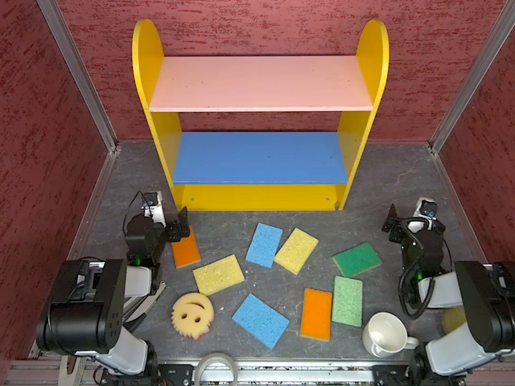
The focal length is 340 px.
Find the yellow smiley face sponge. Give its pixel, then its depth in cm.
(194, 308), 82.7 cm
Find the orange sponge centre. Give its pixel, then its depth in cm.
(316, 309), 85.0 cm
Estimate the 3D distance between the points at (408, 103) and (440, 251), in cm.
61.1
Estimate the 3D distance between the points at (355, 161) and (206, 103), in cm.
40.6
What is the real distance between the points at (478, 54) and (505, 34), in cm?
8.2
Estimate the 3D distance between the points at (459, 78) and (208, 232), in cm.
91.7
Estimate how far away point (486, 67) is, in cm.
101.3
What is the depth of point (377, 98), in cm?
72.8
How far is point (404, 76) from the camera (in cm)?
105.9
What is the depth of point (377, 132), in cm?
124.3
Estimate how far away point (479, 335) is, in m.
0.49
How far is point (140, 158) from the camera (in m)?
1.19
